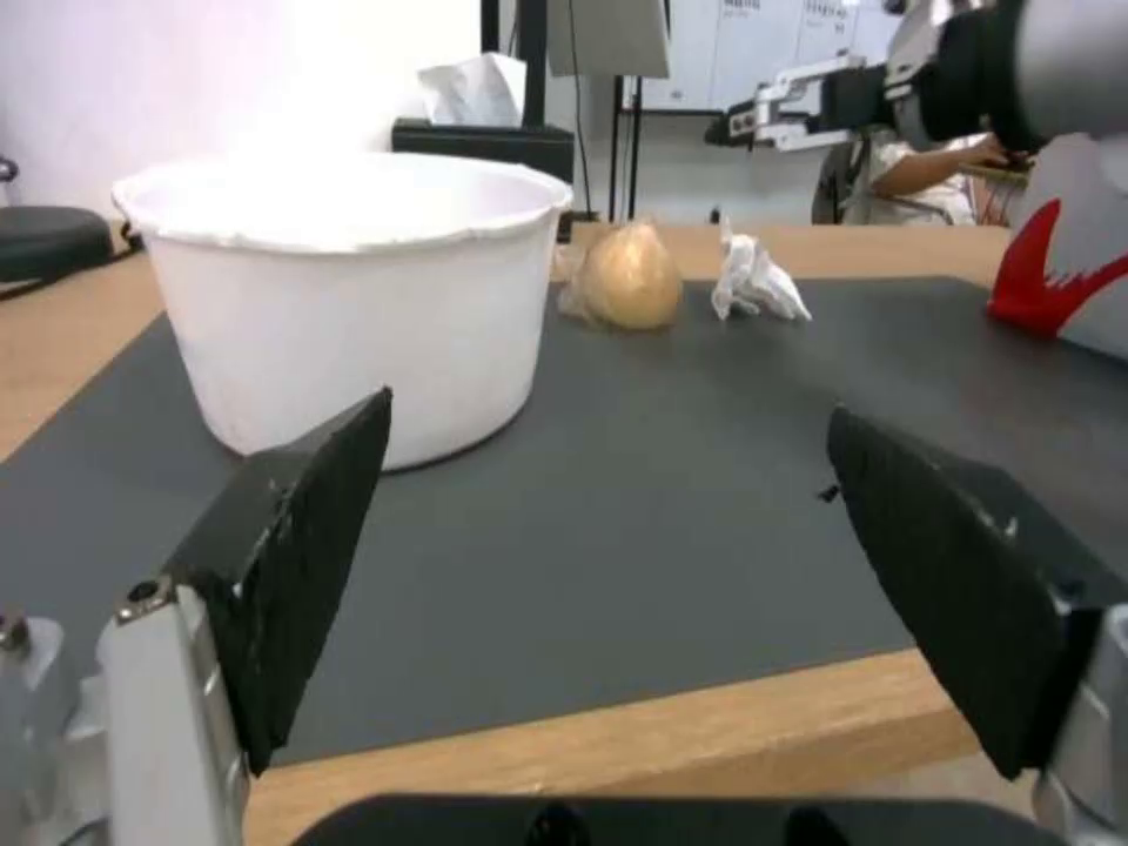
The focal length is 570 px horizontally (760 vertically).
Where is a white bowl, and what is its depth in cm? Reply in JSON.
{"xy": [323, 283], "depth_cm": 23.7}
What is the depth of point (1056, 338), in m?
0.486
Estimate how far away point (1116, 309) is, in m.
0.437
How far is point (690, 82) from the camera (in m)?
2.694
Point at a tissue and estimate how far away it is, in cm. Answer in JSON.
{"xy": [476, 92], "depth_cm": 64.7}
